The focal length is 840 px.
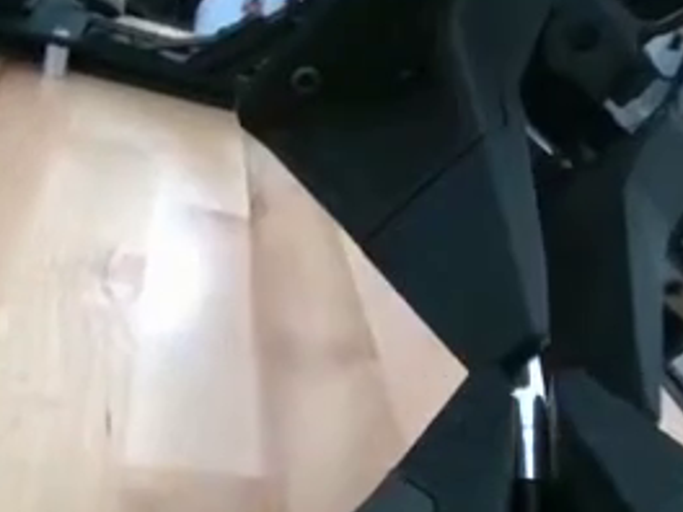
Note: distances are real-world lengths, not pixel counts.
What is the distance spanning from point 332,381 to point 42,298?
10.6cm

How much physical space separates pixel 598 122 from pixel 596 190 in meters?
0.02

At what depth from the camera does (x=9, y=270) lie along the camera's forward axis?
1.057 ft

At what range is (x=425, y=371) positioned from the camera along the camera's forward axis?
34.3 centimetres

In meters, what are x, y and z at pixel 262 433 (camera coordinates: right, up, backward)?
(-0.025, -0.058, -0.278)

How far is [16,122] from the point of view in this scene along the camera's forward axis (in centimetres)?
44.3

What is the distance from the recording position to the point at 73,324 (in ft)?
0.99

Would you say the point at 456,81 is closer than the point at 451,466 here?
No

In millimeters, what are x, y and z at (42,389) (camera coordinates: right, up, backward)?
(-89, -41, -267)

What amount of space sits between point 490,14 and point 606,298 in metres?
0.05

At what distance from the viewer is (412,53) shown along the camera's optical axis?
140 mm

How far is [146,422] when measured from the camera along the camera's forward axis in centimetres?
26.6

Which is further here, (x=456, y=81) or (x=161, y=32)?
(x=161, y=32)

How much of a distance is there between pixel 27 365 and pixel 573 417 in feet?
0.74

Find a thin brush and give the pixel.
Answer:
(523,474)

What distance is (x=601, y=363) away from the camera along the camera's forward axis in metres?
0.13

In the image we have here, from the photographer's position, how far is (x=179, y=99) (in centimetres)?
55.6

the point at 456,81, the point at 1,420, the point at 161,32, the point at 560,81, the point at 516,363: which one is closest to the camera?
the point at 516,363
